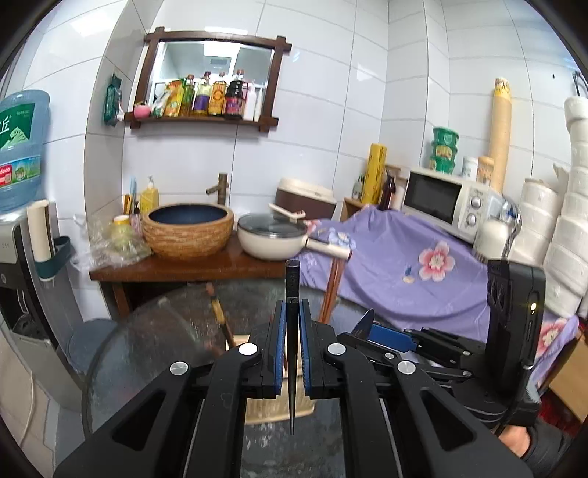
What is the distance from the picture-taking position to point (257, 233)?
799mm

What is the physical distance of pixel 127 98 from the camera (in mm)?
677

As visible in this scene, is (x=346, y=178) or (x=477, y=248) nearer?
(x=477, y=248)

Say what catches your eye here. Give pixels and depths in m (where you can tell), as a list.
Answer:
- glass table (165, 331)
- black chopstick (293, 294): 0.126 m

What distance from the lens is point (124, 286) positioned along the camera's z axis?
666 mm

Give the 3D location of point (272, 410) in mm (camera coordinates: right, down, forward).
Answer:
(-33, 254, 283)

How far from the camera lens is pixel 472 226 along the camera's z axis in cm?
68.7

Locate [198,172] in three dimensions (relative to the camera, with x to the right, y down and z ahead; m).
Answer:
(-0.473, -0.375, 1.010)

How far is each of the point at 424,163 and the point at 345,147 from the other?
0.479m

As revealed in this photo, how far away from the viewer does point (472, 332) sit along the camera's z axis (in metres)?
0.527

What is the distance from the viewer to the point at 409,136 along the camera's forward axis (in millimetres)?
1052

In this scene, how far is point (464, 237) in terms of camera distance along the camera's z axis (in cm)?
72.7

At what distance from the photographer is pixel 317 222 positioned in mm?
1032

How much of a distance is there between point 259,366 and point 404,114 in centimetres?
145.9

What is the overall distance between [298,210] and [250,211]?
0.310 metres

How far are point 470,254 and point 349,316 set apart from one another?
52.6 cm

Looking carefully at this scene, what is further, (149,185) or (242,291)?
(149,185)

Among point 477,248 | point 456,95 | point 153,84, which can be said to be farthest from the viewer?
point 456,95
